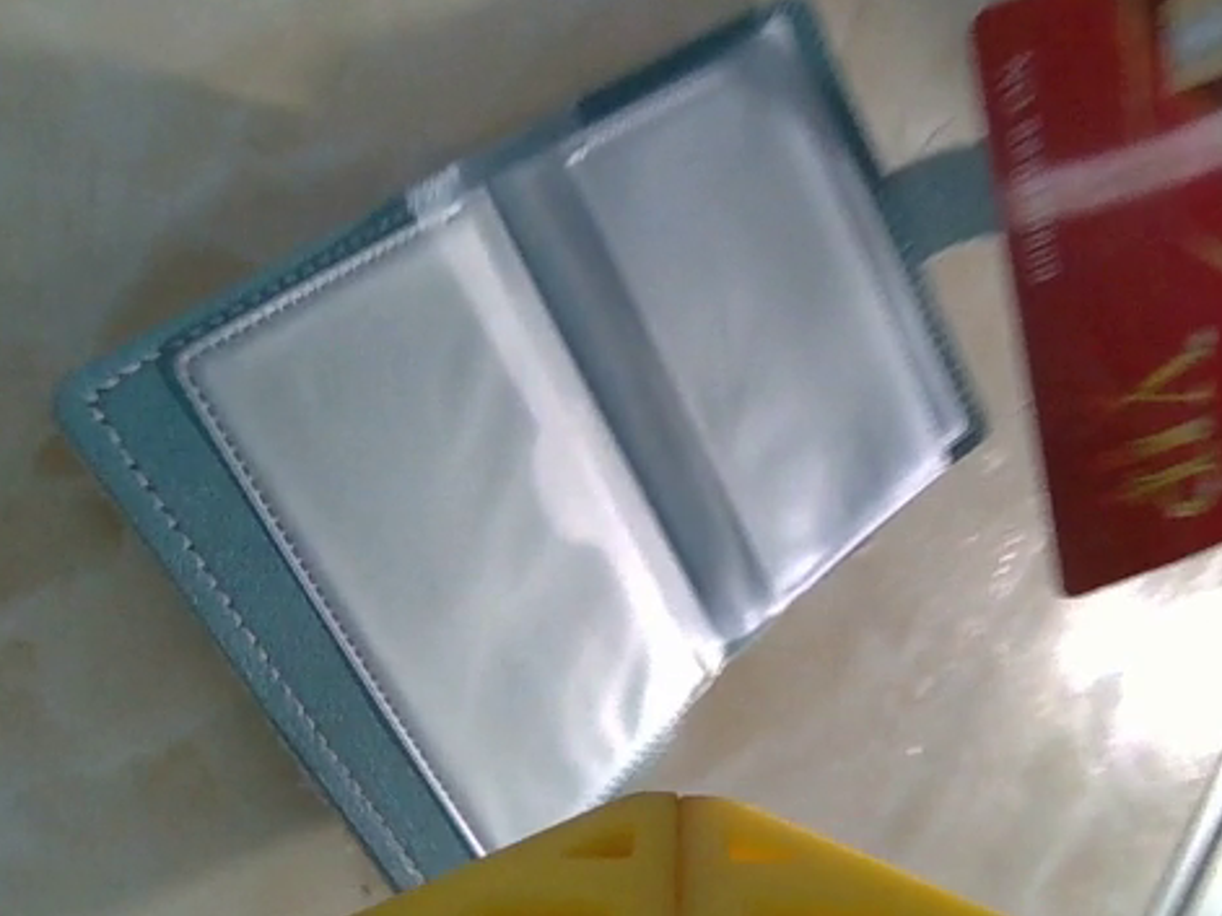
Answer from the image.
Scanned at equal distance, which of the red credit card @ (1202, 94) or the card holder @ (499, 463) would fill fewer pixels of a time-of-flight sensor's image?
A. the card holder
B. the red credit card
B
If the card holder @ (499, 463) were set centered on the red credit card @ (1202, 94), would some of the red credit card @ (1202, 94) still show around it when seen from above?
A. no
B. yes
A
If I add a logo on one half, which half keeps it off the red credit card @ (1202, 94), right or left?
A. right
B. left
B
